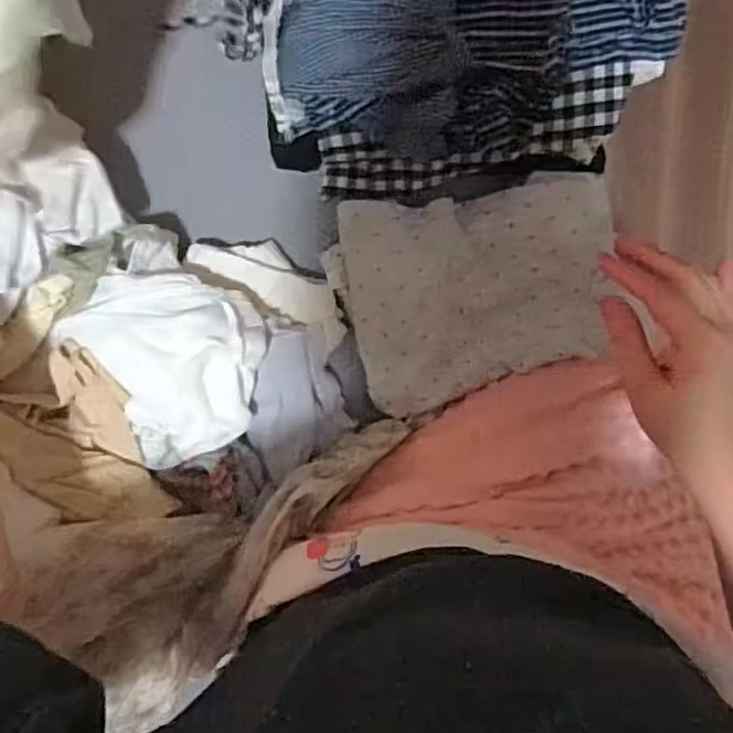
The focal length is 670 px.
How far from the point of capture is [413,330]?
55.4 centimetres

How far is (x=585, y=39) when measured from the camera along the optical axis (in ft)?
1.538

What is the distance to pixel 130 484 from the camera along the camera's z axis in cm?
49.6

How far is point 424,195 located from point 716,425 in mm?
271

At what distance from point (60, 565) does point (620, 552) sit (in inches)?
16.91

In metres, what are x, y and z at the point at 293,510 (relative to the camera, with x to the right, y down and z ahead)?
(-0.056, 0.109, 0.512)

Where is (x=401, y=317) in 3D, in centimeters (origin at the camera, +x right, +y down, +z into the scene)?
(2.9, -4.1, 55.0)

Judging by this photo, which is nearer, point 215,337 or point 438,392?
point 215,337

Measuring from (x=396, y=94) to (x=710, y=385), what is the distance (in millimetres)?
285

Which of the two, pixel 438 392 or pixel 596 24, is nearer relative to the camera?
pixel 596 24

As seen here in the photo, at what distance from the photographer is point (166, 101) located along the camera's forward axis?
0.543 meters

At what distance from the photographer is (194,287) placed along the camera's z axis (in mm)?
494

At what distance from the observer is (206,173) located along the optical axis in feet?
1.853

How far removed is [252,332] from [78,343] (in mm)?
123

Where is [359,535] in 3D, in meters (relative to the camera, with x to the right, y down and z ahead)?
(-0.005, 0.118, 0.473)

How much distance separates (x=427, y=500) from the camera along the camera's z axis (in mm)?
513

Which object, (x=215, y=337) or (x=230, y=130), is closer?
(x=215, y=337)

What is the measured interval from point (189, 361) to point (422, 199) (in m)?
0.221

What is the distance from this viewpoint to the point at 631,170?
1.141 metres

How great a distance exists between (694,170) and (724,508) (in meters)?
0.879

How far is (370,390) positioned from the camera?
57.0 cm

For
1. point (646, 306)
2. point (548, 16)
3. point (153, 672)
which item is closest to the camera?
point (646, 306)

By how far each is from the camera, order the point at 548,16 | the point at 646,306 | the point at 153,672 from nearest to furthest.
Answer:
1. the point at 646,306
2. the point at 548,16
3. the point at 153,672
